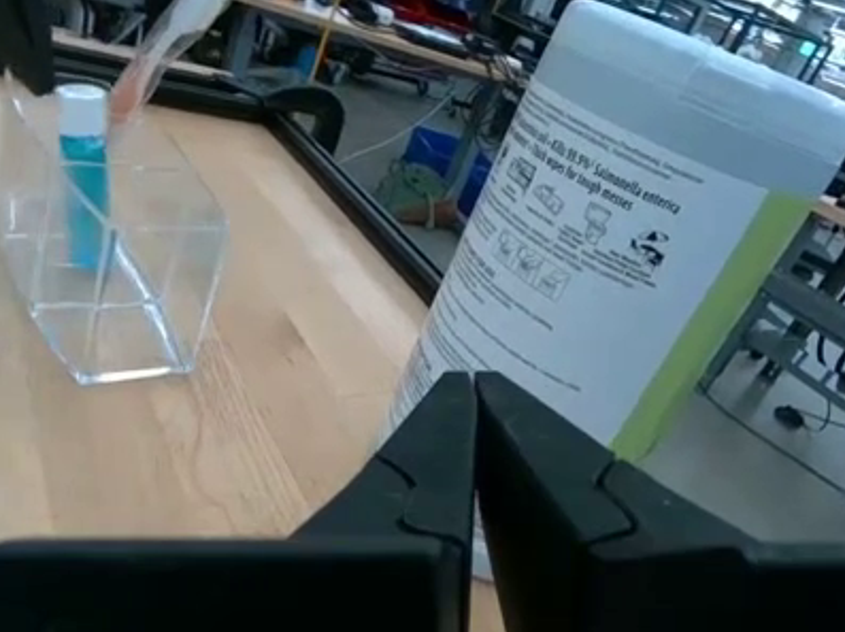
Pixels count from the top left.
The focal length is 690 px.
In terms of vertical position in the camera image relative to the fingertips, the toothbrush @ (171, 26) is further up.
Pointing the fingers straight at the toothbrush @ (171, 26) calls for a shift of 12.2 centimeters to the left and 5.4 centimeters up.
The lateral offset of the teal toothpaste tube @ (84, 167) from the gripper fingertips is 15.9 centimeters to the left.
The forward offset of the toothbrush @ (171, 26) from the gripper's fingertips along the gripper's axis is 25.3 centimeters.
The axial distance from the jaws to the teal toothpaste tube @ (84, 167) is 22.0 centimeters.
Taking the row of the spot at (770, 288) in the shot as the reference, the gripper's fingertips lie below it.
